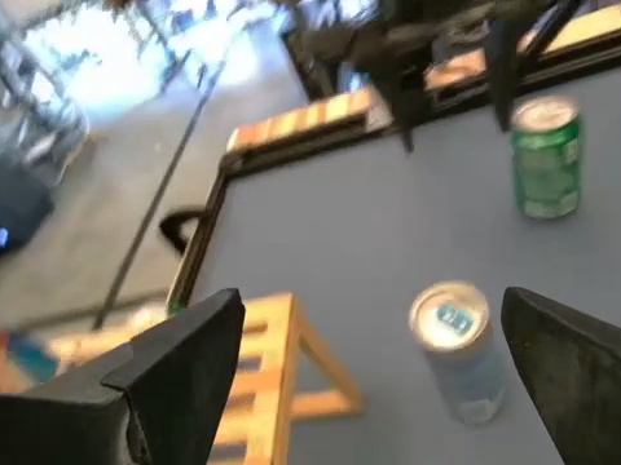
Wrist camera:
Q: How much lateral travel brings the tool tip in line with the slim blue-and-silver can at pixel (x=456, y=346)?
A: Roughly 69 millimetres right.
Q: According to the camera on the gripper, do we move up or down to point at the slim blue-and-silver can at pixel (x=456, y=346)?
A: Down from the camera's view.
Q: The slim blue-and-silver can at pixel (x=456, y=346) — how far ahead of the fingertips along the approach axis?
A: Estimated 135 millimetres.
